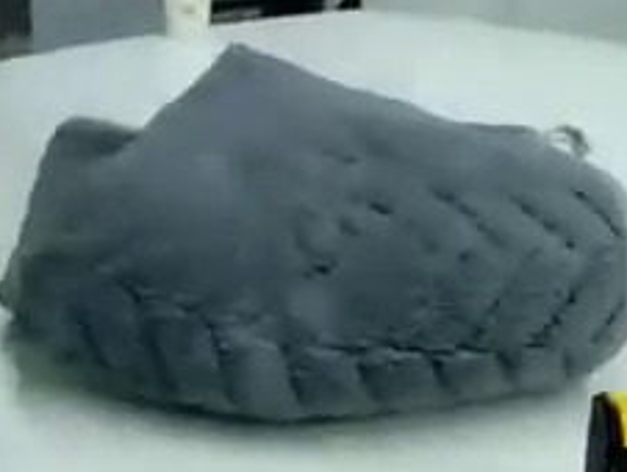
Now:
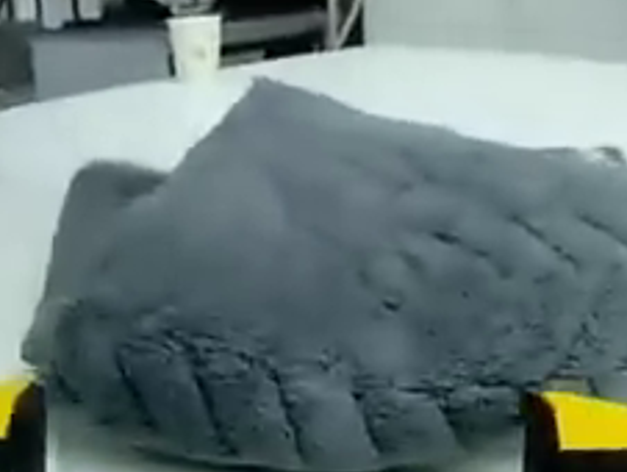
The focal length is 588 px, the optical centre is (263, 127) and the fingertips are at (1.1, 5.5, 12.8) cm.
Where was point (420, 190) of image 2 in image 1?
[364, 162]
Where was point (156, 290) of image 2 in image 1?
[115, 242]
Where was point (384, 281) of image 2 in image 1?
[317, 246]
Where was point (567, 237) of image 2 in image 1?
[494, 217]
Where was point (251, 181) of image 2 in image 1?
[211, 144]
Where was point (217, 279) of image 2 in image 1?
[171, 234]
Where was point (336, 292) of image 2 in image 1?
[274, 253]
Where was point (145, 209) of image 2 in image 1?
[114, 166]
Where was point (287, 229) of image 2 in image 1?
[237, 191]
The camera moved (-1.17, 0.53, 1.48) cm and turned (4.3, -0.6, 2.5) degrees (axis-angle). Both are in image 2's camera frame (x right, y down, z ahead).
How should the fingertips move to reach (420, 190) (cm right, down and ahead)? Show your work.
Match in image 1: (364, 162)
Lens distortion: too large to triangulate
Depth by eye ~ 17.4 cm
Right of the camera ~ 4.8 cm
Down from the camera ~ 1.9 cm
Offset = (right, down, depth) - fingertips = (4.8, 1.9, 17.4) - (1.1, 5.5, 12.8) = (3.7, -3.6, 4.6) cm
Would the fingertips close on that exact spot? no
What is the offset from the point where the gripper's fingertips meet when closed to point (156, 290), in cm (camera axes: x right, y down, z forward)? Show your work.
Match in image 1: (115, 242)
Lens distortion: too large to triangulate
Depth by eye ~ 13.4 cm
Right of the camera ~ -2.5 cm
Down from the camera ~ 3.9 cm
Offset = (right, down, depth) - fingertips = (-2.5, 3.9, 13.4) - (1.1, 5.5, 12.8) = (-3.6, -1.6, 0.6) cm
Would the fingertips close on that exact spot? maybe
